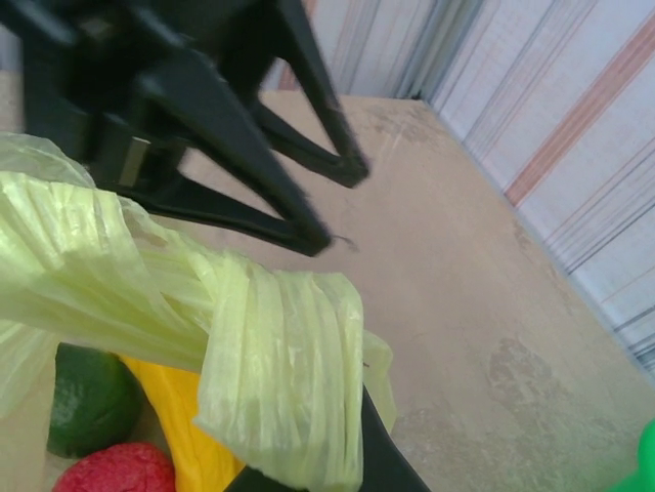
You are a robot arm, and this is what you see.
> How far do you reckon point (644, 120) is from the smooth dark green fruit at (88, 401)?
About 592 mm
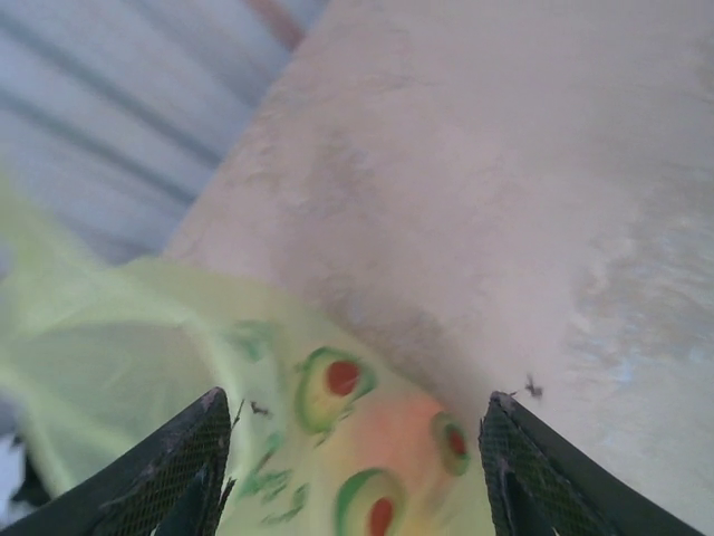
> How far do you reckon point (380, 210) is from point (427, 355)?
About 157 mm
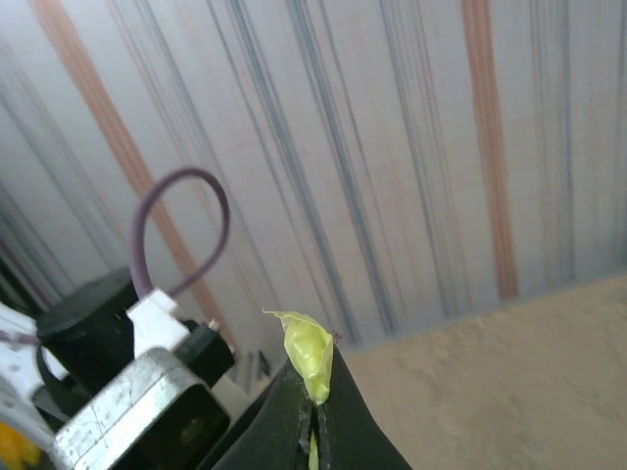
> How far do you reckon point (502, 116) is from point (103, 123)?
About 580 mm
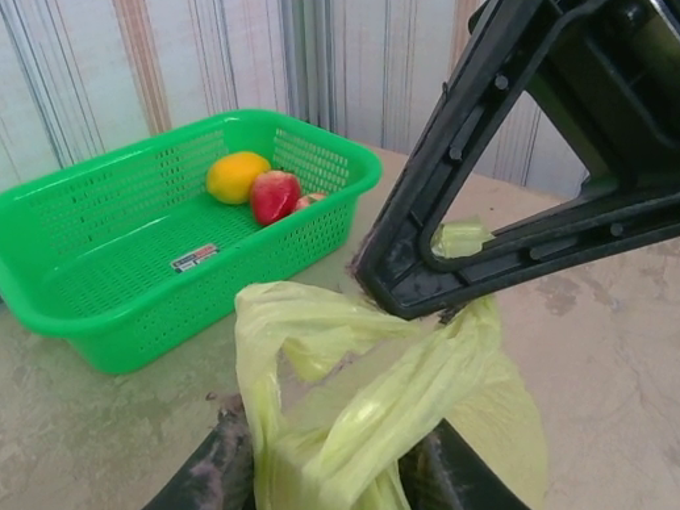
> How far do you reckon point (575, 258) is from the basket at (76, 296)?
About 533 mm
